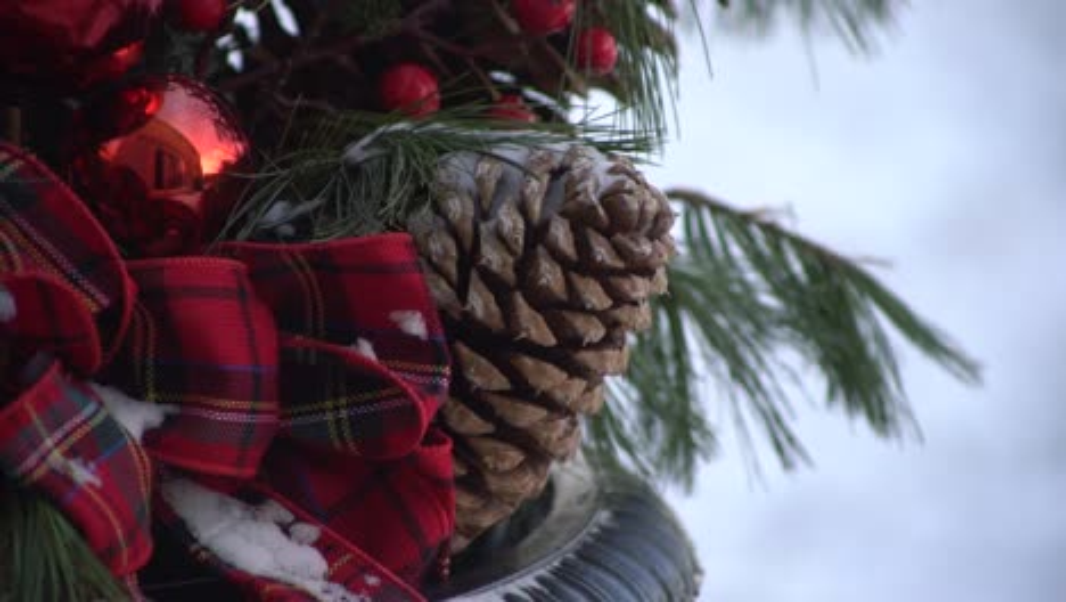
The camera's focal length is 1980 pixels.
Hey, how wide's the large pine cone at pixel x=534, y=306? In centimetres, please.
7.9 cm.

Estimate the distance that separates the large pine cone at pixel x=534, y=306 and the red ornament ball at pixel x=160, y=165. In centimetres, please.
13.9 cm.

Width of the red ornament ball at pixel x=160, y=165 please. In centimetres, please.
6.0 cm.

How long is the large pine cone at pixel x=534, y=306 in actual size? In centimetres, please.
14.8 cm.

